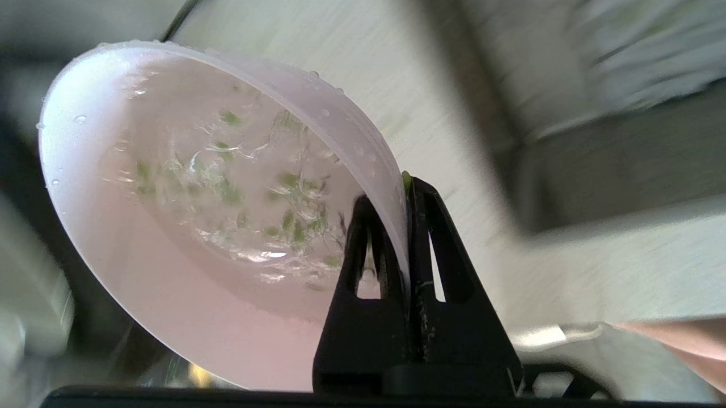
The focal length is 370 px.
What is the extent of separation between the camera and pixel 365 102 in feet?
1.06
